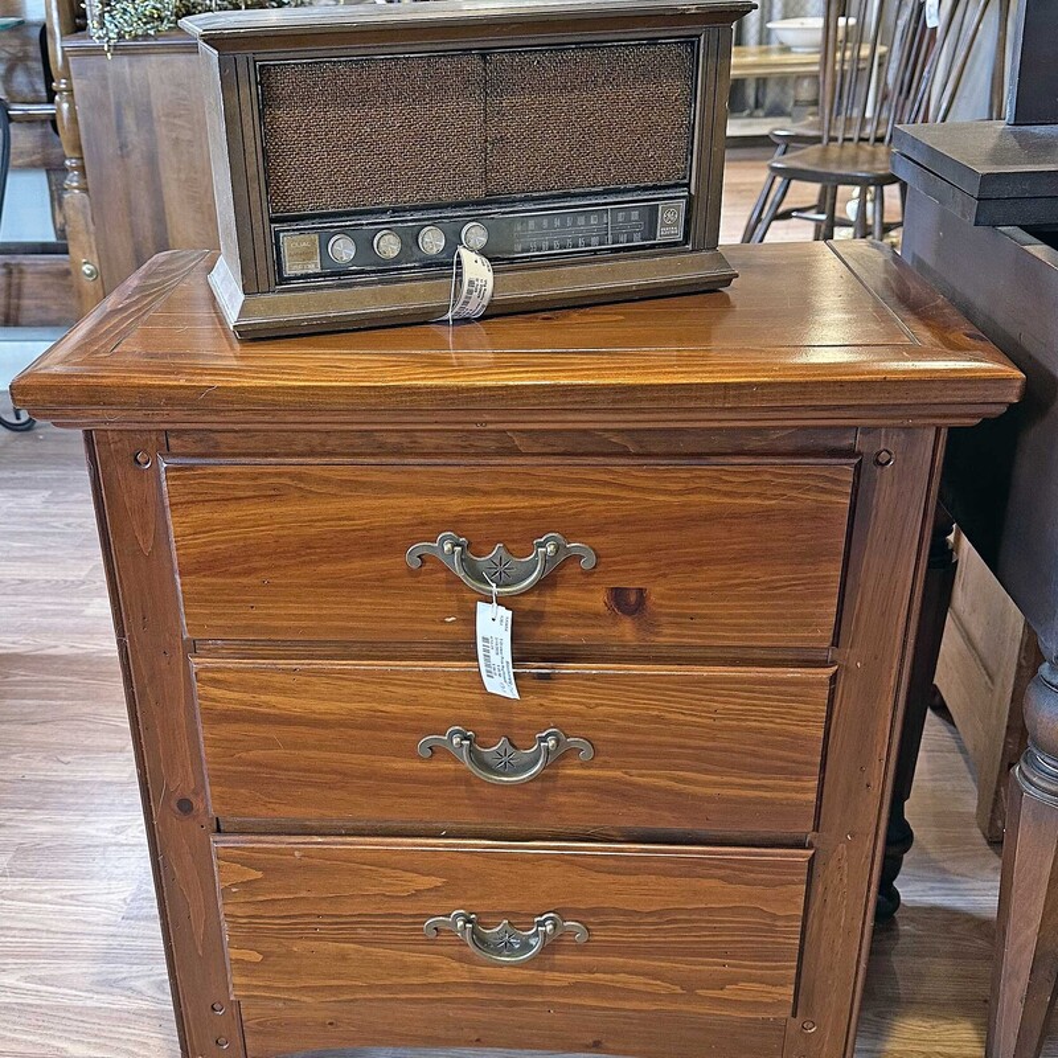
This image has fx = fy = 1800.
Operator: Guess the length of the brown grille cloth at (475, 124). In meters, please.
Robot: 0.31 m
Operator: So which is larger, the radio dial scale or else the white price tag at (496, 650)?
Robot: The radio dial scale
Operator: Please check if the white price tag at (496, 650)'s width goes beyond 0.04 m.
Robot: No
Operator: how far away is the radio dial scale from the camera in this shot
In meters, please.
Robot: 1.36 m
